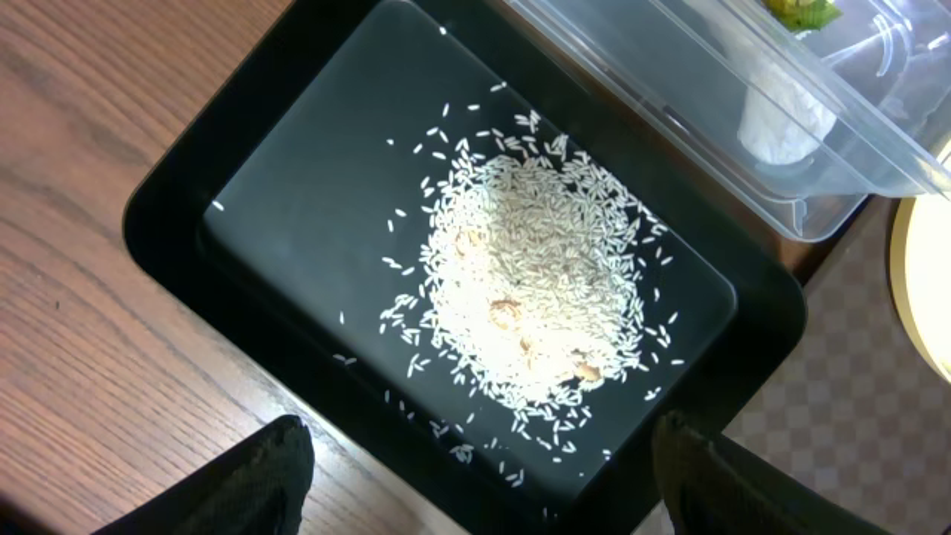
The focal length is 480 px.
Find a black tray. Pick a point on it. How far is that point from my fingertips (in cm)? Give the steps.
Where the fingertips would meet: at (474, 439), depth ≈ 9.5 cm
Black tray: at (289, 173), depth ≈ 24.5 cm
Ahead = object depth − fingertip depth = 24.5 − 9.5 = 15.0 cm
Right of the fingertips ≈ -9.6 cm
Down from the fingertips ≈ -8.2 cm
Total distance = √(ahead² + right² + down²) = √(15.0² + (-9.6)² + (-8.2)²) = 19.6 cm
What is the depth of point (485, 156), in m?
0.248
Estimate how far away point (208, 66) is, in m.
0.244
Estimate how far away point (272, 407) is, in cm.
25.4
